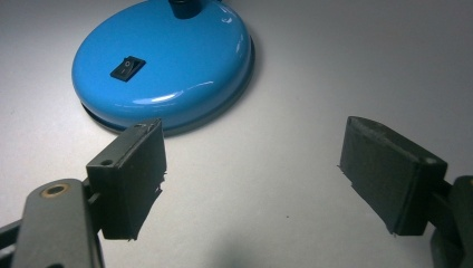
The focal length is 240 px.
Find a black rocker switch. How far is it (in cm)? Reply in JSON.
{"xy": [127, 68], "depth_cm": 16.6}
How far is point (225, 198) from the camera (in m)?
0.137
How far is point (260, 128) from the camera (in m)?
0.160
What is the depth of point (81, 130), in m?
0.173
